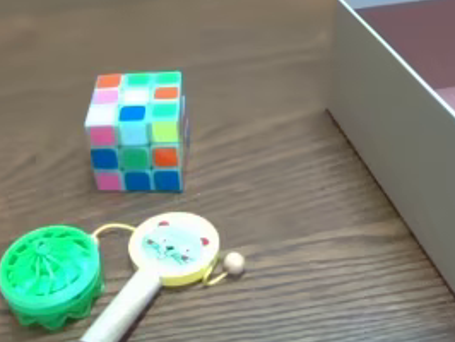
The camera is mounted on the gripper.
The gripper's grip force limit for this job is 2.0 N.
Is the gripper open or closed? The gripper isn't visible
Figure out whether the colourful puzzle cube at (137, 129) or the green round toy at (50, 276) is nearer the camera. the green round toy
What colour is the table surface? Brown
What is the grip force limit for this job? The grip force limit is 2.0 N.
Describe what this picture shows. A colourful puzzle cube, a green round plastic toy and a small rattle drum with an animal face lie on a wooden surface beside part of an open box.
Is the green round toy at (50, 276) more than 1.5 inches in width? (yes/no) yes
